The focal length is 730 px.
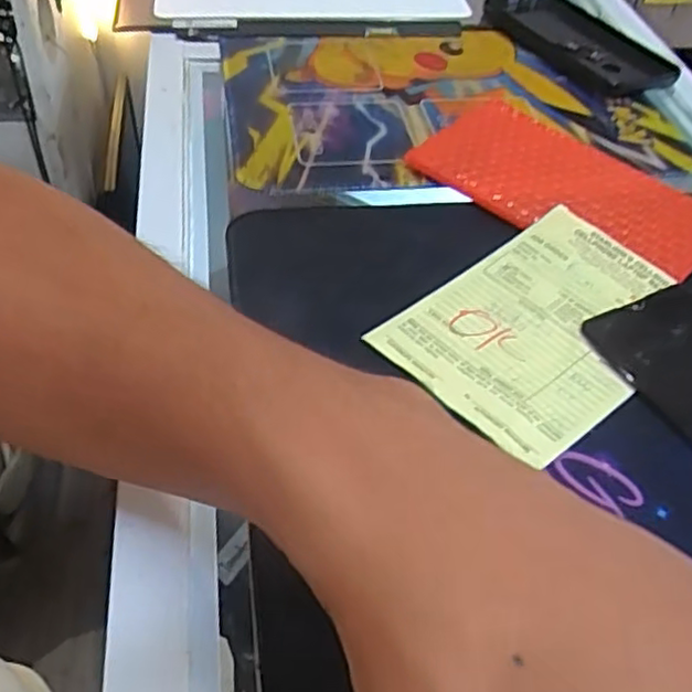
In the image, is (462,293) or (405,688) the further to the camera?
(462,293)

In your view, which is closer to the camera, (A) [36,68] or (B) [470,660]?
(B) [470,660]

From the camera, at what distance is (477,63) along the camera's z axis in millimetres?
568

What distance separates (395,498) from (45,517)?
1.370 meters

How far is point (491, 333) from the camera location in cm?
36.1

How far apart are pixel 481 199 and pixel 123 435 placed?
0.958 feet

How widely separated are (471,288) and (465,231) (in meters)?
0.053

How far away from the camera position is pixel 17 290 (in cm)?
21.9

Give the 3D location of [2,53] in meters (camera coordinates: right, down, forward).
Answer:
(-0.536, -0.455, 1.150)

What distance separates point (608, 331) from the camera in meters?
0.368

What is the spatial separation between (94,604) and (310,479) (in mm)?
1354

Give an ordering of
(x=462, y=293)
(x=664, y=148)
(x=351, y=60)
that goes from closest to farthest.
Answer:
(x=462, y=293)
(x=664, y=148)
(x=351, y=60)

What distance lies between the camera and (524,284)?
0.388 meters

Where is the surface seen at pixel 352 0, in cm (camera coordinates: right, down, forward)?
(0.6, -34.6, 75.2)

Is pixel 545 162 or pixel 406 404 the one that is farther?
pixel 545 162

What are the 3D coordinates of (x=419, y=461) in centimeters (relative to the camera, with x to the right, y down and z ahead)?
(1.6, 2.5, 15.8)

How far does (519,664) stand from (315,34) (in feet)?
1.799

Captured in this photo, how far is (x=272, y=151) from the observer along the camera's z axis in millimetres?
458

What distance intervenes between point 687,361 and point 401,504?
0.272 m

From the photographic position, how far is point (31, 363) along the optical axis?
0.720 feet

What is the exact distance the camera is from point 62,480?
1366mm

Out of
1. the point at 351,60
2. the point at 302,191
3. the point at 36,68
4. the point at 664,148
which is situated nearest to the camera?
the point at 302,191

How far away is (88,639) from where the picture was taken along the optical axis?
1262 millimetres
